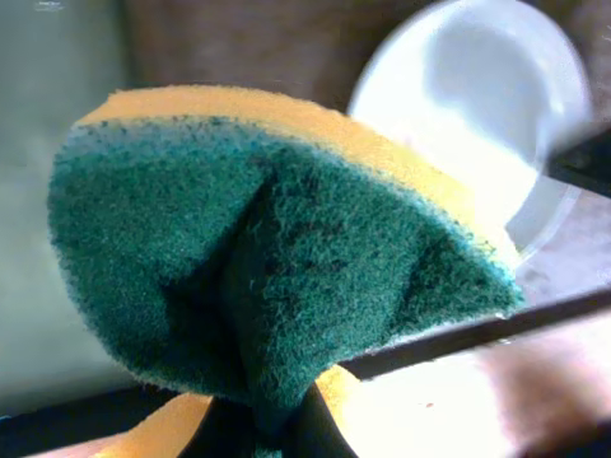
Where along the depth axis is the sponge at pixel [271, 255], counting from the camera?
0.064 m
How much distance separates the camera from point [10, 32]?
0.201 m
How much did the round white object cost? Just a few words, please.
Can't tell from the photo.
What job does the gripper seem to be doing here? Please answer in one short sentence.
It seems to be holding a sponge, perhaps to clean something.
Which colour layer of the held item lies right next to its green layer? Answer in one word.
Orange
